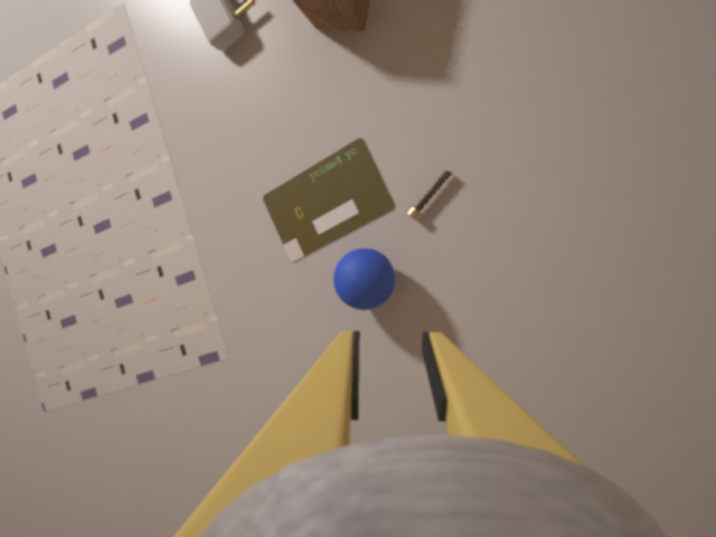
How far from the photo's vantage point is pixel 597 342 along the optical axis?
0.255 metres

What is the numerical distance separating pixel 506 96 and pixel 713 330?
17.6cm

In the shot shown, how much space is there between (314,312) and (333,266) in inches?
1.43

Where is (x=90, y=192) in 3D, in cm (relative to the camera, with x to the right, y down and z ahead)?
(-22.8, -6.4, 36.7)

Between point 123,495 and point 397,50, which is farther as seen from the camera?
point 123,495

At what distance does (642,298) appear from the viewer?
0.808 feet

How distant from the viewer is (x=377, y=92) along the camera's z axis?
287 millimetres

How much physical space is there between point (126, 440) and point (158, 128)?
26.2 cm

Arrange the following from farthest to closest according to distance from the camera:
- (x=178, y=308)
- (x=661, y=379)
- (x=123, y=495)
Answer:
(x=123, y=495)
(x=178, y=308)
(x=661, y=379)

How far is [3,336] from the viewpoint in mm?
408

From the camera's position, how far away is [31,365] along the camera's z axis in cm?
39.9

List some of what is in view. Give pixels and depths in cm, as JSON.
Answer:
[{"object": "card", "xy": [328, 200], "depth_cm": 30.1}, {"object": "bolt", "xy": [429, 196], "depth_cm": 27.4}, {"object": "charger", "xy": [219, 20], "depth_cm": 30.2}, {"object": "ball", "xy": [364, 279], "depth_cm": 25.6}]

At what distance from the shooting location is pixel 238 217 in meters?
0.324

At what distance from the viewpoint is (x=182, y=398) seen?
0.348 meters

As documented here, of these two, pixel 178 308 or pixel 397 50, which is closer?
pixel 397 50

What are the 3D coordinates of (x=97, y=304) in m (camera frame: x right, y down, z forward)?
(-0.223, 0.031, 0.371)

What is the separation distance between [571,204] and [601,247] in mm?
31

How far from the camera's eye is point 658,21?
237 millimetres
